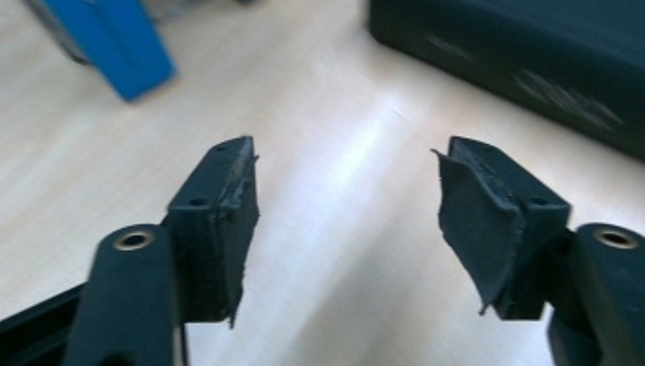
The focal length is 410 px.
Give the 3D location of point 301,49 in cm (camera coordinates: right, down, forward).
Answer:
(-1.1, -6.5, 19.8)

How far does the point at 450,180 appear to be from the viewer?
9.7 centimetres

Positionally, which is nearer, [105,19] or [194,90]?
[105,19]

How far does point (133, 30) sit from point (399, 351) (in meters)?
0.158

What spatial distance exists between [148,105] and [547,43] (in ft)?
0.546

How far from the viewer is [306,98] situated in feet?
0.592

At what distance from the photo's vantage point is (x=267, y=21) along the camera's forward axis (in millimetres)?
212

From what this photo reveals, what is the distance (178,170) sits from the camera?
0.544ft

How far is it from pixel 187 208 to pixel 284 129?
101 millimetres

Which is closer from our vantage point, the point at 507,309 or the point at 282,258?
the point at 507,309

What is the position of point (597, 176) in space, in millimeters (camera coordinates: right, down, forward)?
(100, -2, 146)

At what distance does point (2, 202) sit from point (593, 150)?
23.6cm

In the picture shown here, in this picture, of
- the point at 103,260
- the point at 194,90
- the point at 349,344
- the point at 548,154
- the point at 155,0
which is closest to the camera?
the point at 103,260

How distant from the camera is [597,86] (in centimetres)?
13.4

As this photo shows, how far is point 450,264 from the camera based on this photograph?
13.4 centimetres

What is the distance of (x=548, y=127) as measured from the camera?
15.9cm

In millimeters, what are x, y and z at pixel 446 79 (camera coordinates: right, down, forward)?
(55, -46, 178)

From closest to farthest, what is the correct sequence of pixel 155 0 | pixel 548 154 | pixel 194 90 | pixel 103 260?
pixel 103 260
pixel 548 154
pixel 194 90
pixel 155 0

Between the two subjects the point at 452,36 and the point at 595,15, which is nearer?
the point at 595,15

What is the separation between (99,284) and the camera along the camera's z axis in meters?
0.062

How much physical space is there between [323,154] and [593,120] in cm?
9.9

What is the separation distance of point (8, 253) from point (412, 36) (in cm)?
18.2

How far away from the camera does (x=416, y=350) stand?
12.1 centimetres
